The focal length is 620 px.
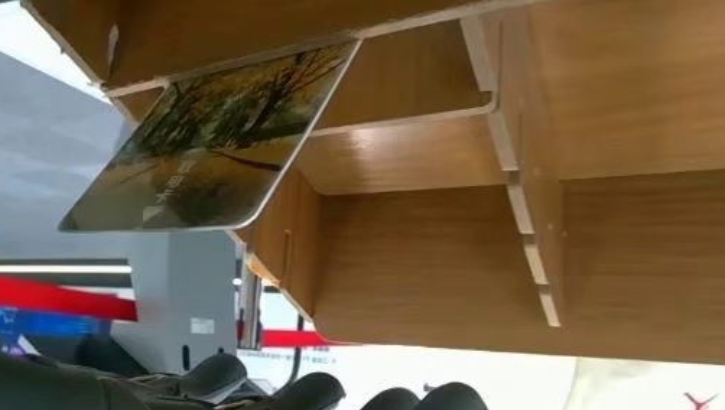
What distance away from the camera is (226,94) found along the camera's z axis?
14.4 centimetres

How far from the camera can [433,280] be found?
0.785 feet

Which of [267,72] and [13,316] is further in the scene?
[13,316]

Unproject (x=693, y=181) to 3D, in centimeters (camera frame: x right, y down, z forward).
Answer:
(10.7, -0.7, 21.7)

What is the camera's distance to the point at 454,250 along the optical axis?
241 mm

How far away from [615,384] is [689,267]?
22.07 inches

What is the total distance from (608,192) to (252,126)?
0.479ft

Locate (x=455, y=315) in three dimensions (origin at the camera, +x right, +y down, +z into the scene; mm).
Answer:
(34, 41, 232)

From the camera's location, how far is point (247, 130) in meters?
0.127

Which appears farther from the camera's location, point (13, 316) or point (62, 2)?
point (13, 316)

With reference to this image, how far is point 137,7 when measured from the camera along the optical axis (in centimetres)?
17.1

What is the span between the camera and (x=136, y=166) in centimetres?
13.7

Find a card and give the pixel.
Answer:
[210, 140]

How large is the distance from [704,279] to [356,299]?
0.119 m

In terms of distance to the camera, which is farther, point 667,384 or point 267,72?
point 667,384

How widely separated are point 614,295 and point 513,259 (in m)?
0.035

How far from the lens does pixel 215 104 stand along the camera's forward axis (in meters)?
0.143

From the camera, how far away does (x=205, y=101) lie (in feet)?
0.478
